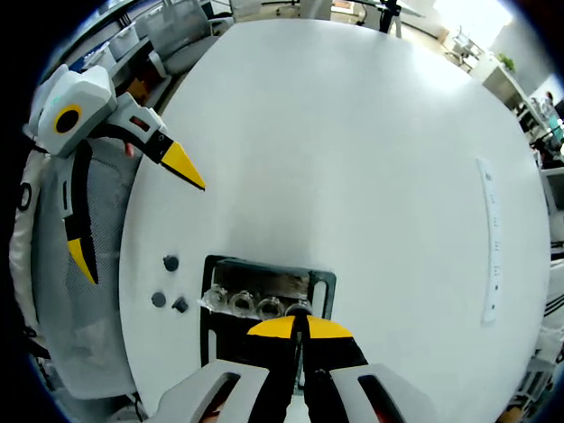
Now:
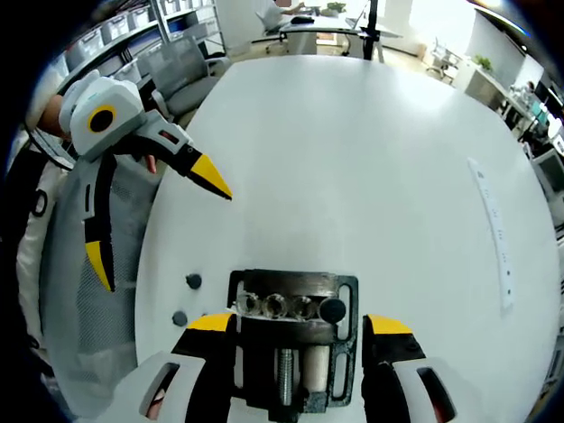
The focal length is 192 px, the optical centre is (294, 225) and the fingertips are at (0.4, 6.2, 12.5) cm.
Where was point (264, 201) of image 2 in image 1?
[246, 183]
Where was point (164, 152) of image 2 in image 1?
[135, 141]
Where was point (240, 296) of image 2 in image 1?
[212, 289]
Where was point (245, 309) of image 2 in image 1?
[214, 304]
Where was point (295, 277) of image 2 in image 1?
[268, 276]
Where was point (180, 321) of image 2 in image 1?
[159, 302]
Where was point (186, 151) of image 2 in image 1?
[157, 139]
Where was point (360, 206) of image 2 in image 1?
[351, 195]
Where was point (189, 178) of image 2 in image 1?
[163, 165]
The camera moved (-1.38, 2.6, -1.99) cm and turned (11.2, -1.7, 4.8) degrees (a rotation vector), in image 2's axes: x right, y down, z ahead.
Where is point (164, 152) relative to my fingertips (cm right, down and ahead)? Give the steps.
Same point in image 1: (135, 141)
Lens distortion: too large to triangulate
Estimated depth ≈ 14.1 cm
Right of the camera ≈ -12.3 cm
Down from the camera ≈ -6.9 cm
Offset = (right, down, depth) − fingertips = (-12.3, -6.9, 14.1) − (0.4, 6.2, 12.5) = (-12.7, -13.1, 1.6) cm
Between the fingers? no
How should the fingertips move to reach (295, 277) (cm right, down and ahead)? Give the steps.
Same point in image 1: (268, 276)
Lens distortion: small
With the camera's turn undone = (268, 276) rotated by (-11.2, 1.7, -4.8) degrees = (278, 321)
Disparity in y = 321 − 277 = 44 px
Pixels from centre = 321 − 225 = 96 px
Depth = (focal length × move down − pixels from centre × move ahead) ÷ disparity = (192 × 2.6 − 96 × (-1.99)) ÷ 44 = (499.2 − (-191.04)) ÷ 44 = 690.24 ÷ 44 = 15.7 cm
Right of the camera = (x − centre x) × depth ÷ focal length = (295 − 294) × 15.7 ÷ 192 = 0.1 cm
Down from the camera = (y − centre y) × depth ÷ focal length = (277 − 225) × 15.7 ÷ 192 = 4.3 cm
Offset = (right, down, depth) − fingertips = (0.1, 4.3, 15.7) − (0.4, 6.2, 12.5) = (-0.3, -1.9, 3.2) cm
Between the fingers? no
